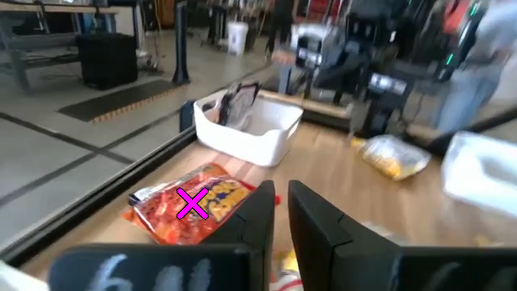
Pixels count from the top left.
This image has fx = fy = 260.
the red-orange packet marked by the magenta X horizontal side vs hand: Left
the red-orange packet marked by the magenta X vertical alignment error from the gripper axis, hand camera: 102 mm down
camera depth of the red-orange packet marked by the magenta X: 291 mm
